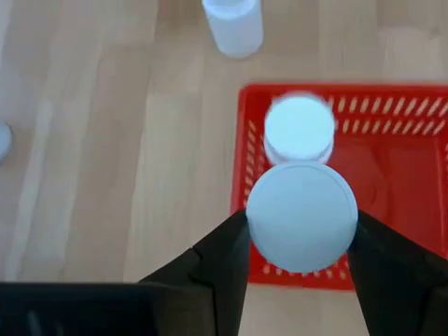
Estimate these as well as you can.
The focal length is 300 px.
Viewed through the wrist-mounted camera, the white pill bottle near (x=301, y=217) is displaced vertically from the gripper's boresight by 1.0 cm up.
